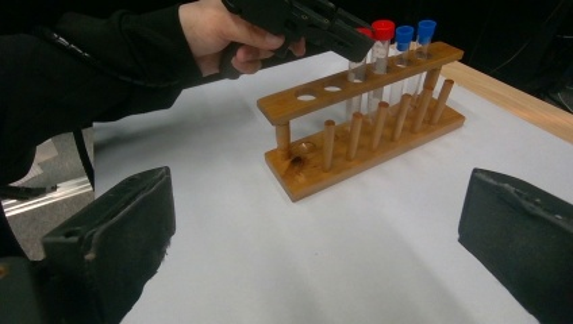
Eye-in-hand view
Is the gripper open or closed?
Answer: The gripper is open.
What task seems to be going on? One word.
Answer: Sorting
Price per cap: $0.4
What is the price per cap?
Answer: The price per cap is $0.4.
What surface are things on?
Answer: A white-covered tabletop
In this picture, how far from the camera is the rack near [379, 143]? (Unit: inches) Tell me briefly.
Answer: Roughly 12.9 inches from the viewpoint.
